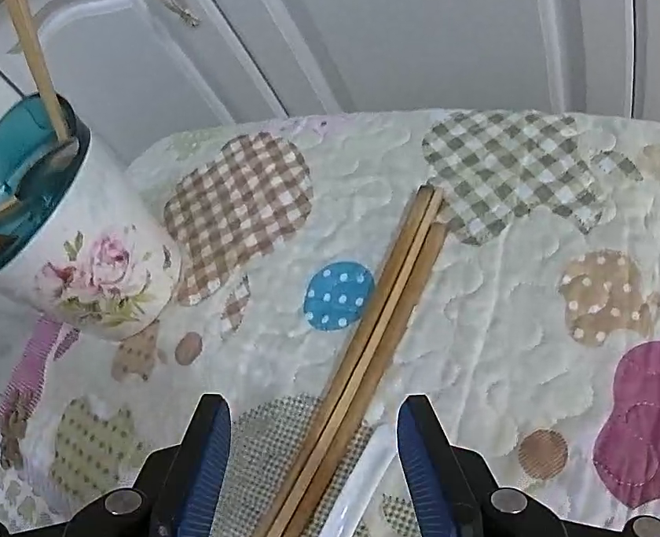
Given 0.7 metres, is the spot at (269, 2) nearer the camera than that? Yes.
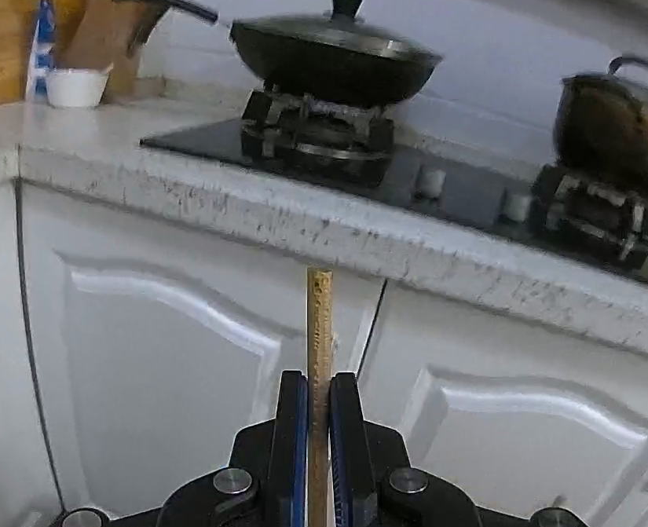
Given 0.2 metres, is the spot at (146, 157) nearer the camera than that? No.
